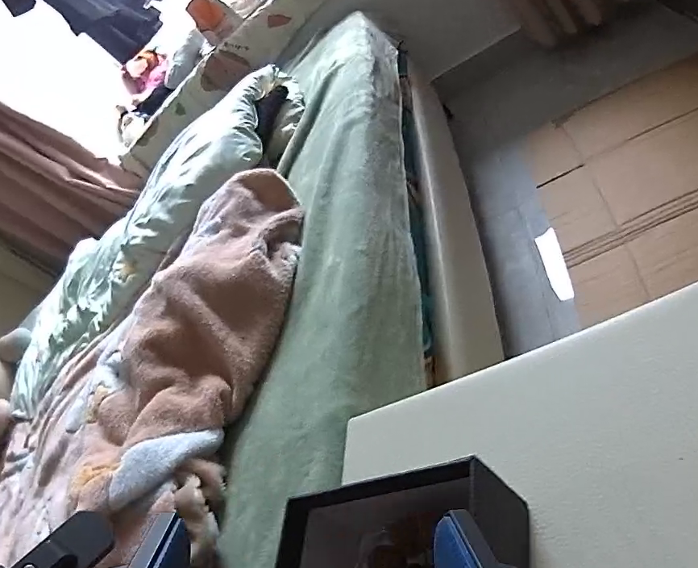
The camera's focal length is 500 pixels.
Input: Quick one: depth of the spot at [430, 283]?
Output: 2 ft
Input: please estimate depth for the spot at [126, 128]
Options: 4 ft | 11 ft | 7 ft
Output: 7 ft
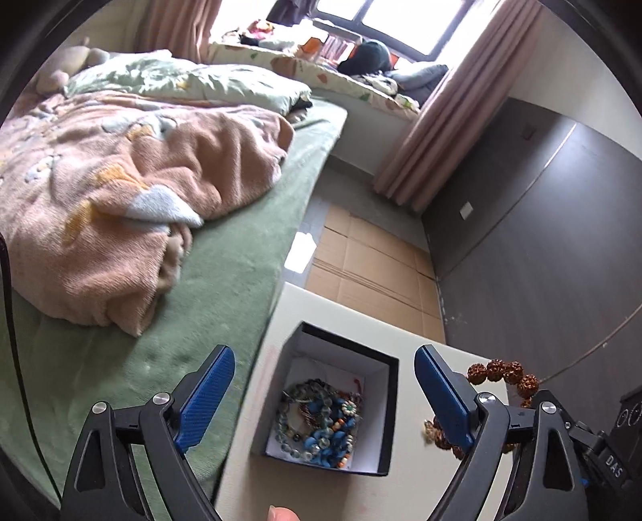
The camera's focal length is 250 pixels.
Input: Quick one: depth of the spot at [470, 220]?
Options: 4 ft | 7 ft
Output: 4 ft
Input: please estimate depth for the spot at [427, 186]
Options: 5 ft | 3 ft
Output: 5 ft
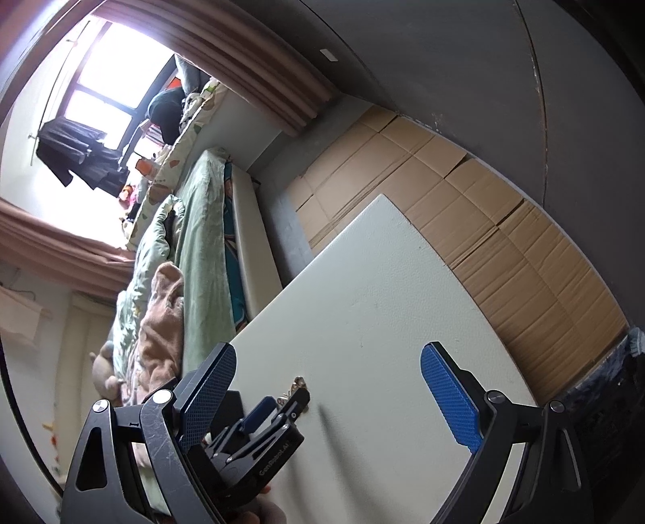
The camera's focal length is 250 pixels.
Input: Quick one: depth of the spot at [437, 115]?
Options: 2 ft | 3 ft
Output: 2 ft
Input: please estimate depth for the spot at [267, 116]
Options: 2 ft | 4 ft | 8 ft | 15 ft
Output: 4 ft
